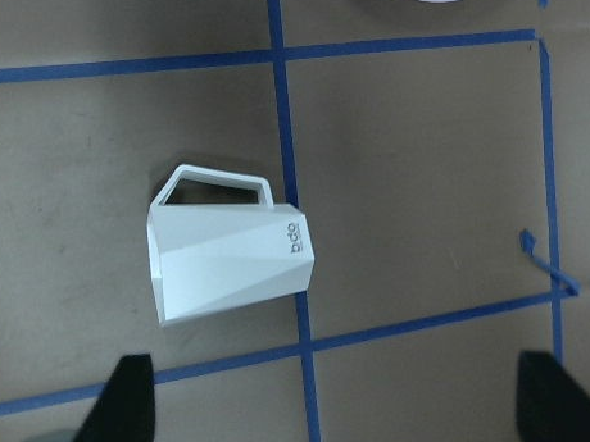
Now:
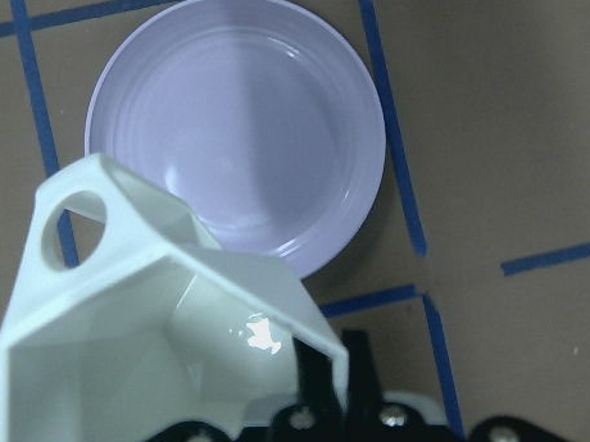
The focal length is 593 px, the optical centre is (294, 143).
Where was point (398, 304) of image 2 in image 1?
[521, 43]
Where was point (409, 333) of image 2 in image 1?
[526, 68]
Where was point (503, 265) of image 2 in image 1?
out of view
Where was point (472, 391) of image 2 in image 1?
[563, 121]
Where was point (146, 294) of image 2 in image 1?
out of view
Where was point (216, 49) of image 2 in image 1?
out of view
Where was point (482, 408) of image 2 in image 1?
[568, 136]
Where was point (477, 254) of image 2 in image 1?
[581, 13]
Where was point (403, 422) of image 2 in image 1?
on the gripper
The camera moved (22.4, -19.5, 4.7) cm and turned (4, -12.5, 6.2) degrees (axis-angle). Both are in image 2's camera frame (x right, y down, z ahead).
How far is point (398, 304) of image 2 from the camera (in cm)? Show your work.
In image 1: (521, 43)
Lens distortion: small
Without the rotation = (521, 43) rotated by (-4, 12.5, -6.2) degrees = (670, 42)
Shift in x = 670 - 398 = 272 px
Pixels from centre = 670 - 294 = 376 px
Depth = (focal length · move right - pixels from centre · move ahead) / shift = (593 · 22.4 - 376 · 4.7) / 272 = (13283.2 - 1767.2) / 272 = 11516 / 272 = 42.3 cm
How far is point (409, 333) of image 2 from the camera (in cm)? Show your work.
In image 1: (526, 68)
Lens distortion: small
Without the rotation = (526, 68) rotated by (-4, 12.5, -6.2) degrees = (680, 69)
Shift in x = 680 - 409 = 271 px
Pixels from centre = 680 - 294 = 386 px
Depth = (focal length · move right - pixels from centre · move ahead) / shift = (593 · 22.4 - 386 · 4.7) / 271 = (13283.2 - 1814.2) / 271 = 11469 / 271 = 42.3 cm
